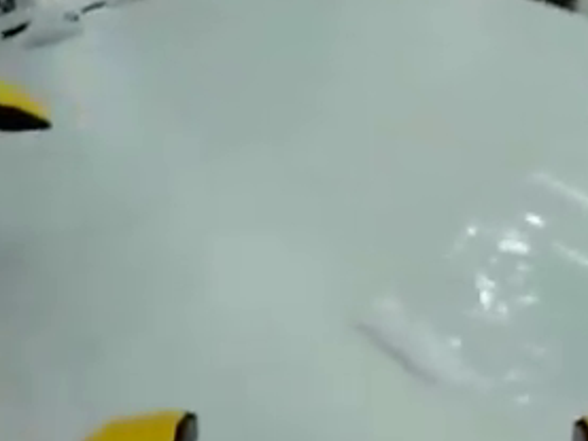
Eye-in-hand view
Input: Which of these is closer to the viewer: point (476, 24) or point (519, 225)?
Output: Point (519, 225).
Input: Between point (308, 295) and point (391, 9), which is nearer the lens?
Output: Point (308, 295).
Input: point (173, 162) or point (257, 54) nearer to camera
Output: Point (173, 162).
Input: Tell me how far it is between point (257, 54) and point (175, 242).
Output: 0.353 meters.
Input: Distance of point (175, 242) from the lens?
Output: 0.280 meters.
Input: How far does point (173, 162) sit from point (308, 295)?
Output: 0.177 meters.
